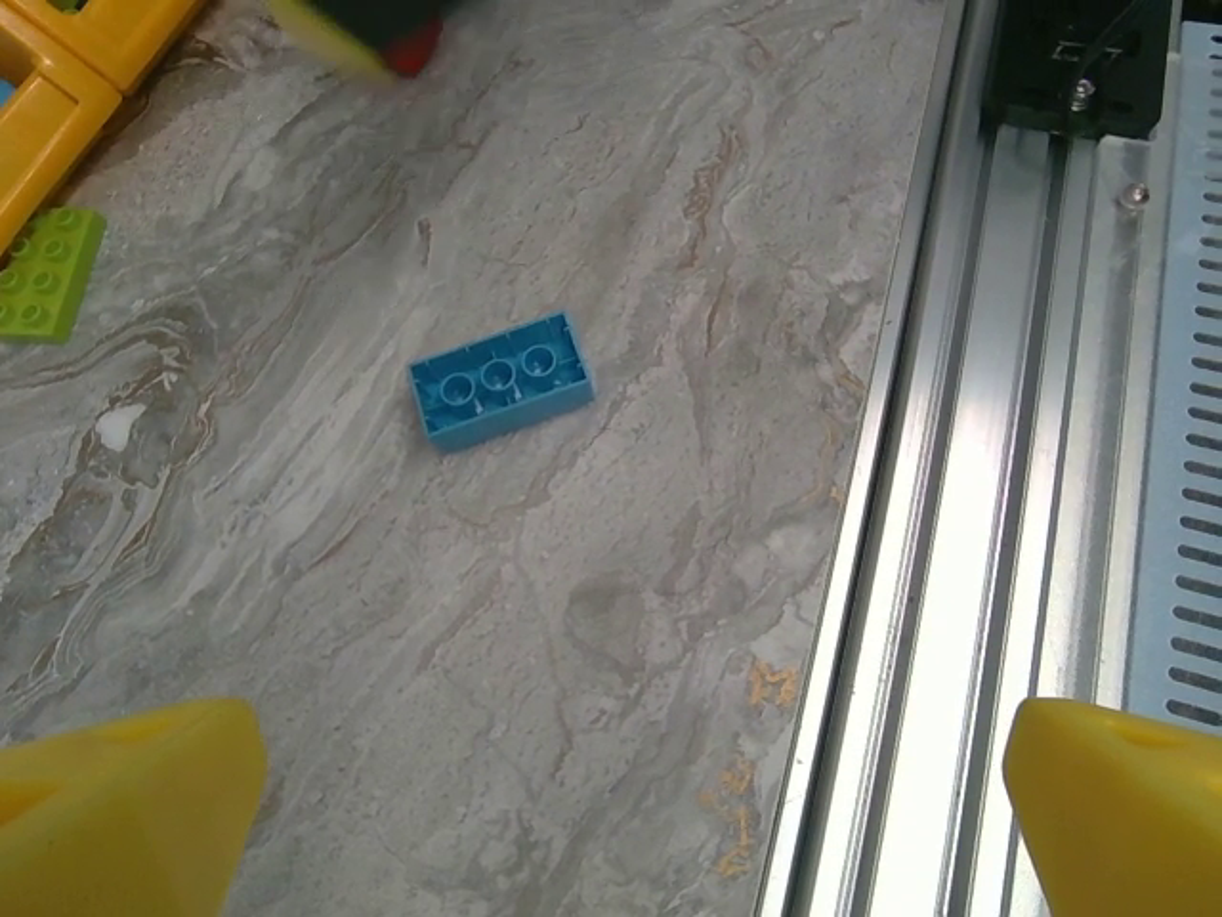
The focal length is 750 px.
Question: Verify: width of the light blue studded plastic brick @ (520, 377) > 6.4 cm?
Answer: no

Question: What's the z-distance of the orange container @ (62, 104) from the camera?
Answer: about 31.8 cm

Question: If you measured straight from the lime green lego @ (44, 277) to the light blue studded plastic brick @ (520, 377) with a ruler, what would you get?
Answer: about 22.3 cm

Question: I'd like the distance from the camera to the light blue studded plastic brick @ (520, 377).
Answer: about 28.6 cm

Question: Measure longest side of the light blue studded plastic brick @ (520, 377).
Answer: about 6.5 cm

